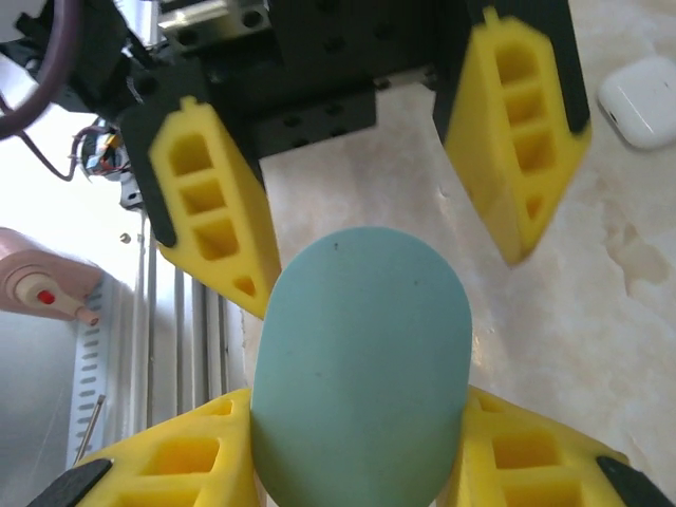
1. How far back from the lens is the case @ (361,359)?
7.5 centimetres
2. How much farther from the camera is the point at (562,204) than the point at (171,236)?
16.6 centimetres
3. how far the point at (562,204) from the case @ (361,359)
25.5 centimetres
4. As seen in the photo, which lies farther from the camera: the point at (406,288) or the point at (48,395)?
The point at (48,395)
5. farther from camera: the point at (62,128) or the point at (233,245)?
The point at (62,128)
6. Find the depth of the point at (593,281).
25.7 centimetres
